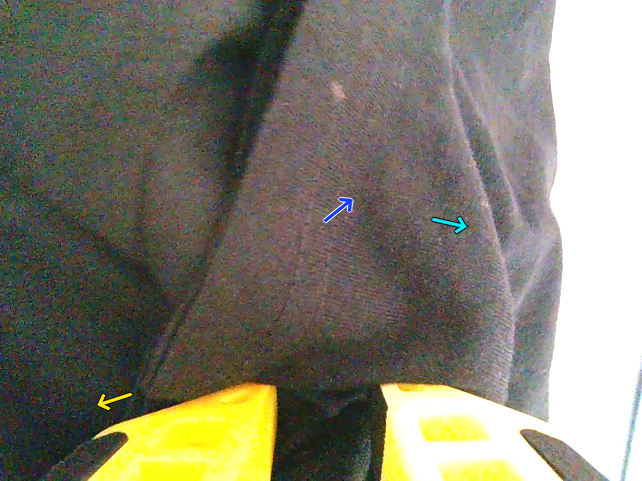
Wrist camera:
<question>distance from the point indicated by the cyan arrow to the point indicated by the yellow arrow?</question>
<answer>0.08 metres.</answer>
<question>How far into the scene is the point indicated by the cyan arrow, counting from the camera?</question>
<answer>0.09 metres.</answer>
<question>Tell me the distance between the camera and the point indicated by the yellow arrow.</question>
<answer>0.08 metres.</answer>
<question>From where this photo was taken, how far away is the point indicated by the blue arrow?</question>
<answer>0.08 metres.</answer>
